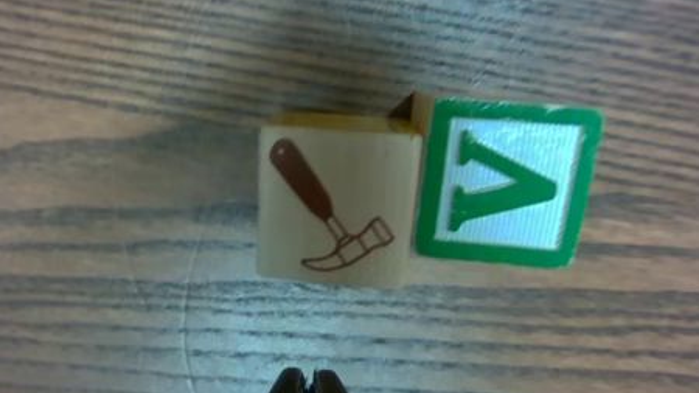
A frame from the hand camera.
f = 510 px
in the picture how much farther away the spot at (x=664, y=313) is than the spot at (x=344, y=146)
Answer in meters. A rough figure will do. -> 0.04
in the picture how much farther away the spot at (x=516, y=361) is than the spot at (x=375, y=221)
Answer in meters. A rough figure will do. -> 0.04
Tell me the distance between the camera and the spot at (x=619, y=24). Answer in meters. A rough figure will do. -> 0.11
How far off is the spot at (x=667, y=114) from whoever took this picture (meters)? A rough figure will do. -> 0.12
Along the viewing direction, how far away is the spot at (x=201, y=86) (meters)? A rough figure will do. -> 0.12
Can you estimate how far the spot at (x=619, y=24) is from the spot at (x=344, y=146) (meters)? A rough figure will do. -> 0.07
